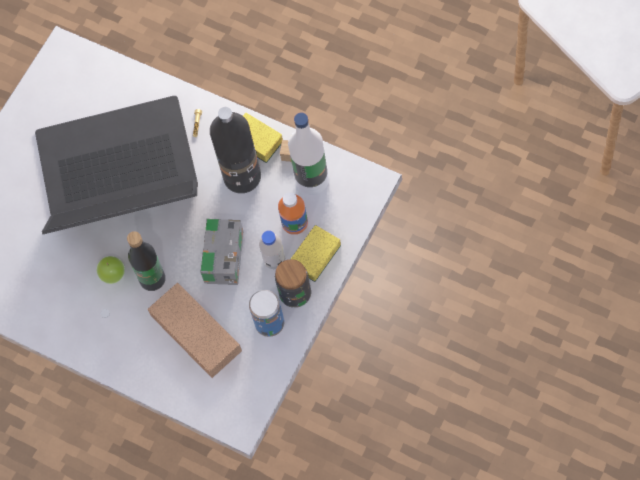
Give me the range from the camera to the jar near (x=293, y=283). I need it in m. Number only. 3.47
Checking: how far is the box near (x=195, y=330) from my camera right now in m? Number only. 3.52
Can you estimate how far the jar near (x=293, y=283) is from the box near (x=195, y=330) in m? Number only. 0.24
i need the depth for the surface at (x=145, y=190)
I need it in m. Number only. 3.70
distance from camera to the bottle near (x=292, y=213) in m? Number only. 3.56
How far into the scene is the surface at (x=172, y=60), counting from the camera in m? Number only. 4.89
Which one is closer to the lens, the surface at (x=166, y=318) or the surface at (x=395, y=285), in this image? surface at (x=166, y=318)
